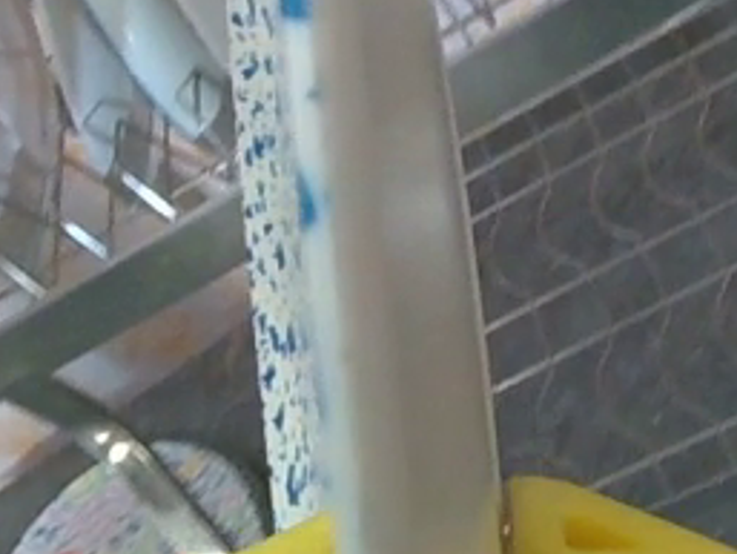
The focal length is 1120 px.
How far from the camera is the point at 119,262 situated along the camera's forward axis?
1.257 feet

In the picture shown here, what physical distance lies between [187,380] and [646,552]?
82.1cm

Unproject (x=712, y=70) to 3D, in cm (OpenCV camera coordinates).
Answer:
(21.8, -13.0, 68.5)

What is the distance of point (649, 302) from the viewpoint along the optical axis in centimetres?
63.7

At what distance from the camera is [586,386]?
2.092 ft

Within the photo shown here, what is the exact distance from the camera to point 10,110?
0.428 m

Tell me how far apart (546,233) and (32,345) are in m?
0.373

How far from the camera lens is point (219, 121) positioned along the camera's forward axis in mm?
381

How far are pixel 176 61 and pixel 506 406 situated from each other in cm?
36.4

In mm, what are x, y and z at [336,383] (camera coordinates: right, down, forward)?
(-1, 5, 56)

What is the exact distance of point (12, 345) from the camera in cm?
40.7

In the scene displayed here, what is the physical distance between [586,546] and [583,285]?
1.955ft

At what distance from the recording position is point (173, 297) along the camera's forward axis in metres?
0.399

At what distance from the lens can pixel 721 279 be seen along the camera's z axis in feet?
2.026

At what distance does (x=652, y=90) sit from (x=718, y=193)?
9.7 cm

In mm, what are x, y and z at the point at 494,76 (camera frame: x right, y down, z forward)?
(39, -63, 343)

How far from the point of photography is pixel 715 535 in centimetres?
60.1

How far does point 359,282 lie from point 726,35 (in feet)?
2.268
